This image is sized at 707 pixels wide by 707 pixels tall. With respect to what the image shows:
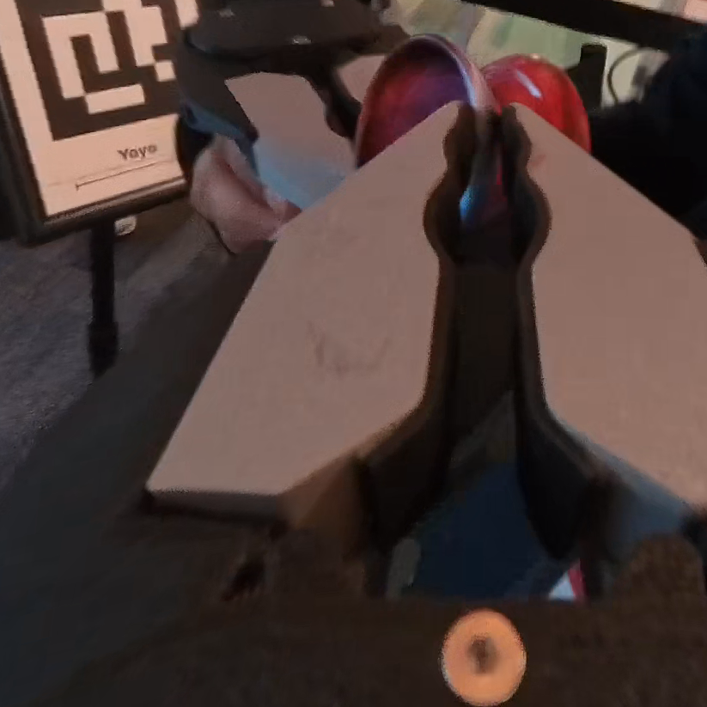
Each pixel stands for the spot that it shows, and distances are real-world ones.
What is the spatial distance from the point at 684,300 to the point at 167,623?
0.062 metres

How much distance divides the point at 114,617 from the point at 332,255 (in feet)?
0.148

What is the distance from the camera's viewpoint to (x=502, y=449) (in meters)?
0.332

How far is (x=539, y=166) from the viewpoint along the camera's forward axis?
103 mm

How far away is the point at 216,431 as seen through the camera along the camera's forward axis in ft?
0.256

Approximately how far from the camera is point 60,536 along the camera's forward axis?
0.241ft

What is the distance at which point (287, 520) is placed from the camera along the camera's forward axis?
71 millimetres

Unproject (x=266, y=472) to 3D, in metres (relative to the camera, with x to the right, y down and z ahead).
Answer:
(-0.007, 0.010, 0.074)

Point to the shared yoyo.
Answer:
(473, 100)

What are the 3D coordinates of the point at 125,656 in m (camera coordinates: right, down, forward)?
(-0.015, 0.020, 0.062)

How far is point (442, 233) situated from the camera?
3.98 inches

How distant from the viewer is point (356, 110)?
218mm

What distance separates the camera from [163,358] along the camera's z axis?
0.283ft
